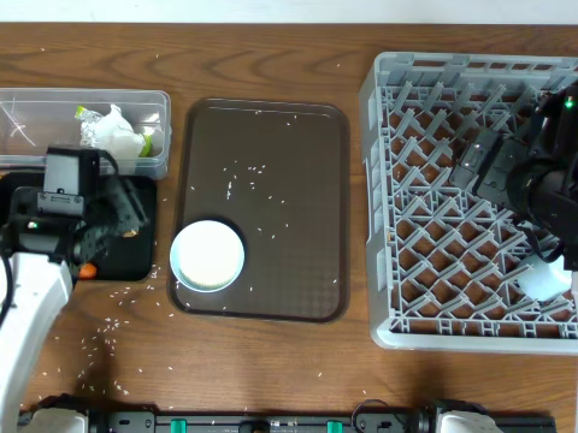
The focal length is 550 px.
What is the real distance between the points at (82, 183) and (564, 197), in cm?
46.0
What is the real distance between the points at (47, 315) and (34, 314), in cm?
2.8
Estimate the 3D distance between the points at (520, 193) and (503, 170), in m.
0.044
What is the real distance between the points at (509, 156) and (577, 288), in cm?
18.0
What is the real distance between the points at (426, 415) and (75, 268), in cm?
48.3
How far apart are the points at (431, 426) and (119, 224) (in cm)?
47.5
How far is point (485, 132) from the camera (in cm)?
57.1
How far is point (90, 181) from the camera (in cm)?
62.1
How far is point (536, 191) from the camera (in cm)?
49.5
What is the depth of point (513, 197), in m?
0.541
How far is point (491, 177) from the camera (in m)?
0.562
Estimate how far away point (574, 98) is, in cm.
45.1
